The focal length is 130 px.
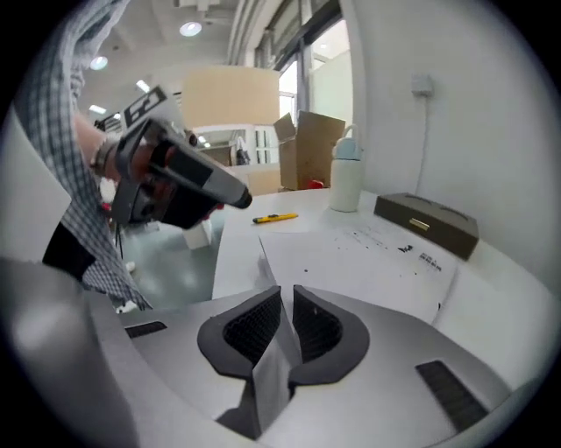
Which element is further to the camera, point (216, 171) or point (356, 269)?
point (356, 269)

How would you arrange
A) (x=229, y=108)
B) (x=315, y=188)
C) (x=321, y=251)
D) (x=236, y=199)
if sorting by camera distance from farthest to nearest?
(x=229, y=108)
(x=315, y=188)
(x=321, y=251)
(x=236, y=199)

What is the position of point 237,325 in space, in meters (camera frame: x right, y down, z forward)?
(-0.027, 0.058, 0.061)

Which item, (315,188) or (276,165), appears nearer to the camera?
(315,188)

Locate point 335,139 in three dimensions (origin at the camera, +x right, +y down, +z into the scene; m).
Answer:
(0.297, -0.507, 0.701)

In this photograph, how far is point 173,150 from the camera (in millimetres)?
82

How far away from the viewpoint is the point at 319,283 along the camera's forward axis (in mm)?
129

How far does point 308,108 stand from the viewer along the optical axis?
4.100 ft

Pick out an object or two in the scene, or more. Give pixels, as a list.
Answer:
- cover (265,381)

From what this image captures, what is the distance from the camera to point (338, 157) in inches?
11.50

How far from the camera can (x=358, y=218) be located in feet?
0.95

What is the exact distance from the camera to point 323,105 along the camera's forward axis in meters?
1.11

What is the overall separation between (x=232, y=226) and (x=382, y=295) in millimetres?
286

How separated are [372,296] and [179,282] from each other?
1385 mm

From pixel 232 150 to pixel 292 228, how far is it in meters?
3.95

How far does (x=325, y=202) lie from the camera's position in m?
0.41

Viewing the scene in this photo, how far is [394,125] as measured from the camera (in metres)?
0.40

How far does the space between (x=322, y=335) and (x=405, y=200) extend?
0.36m
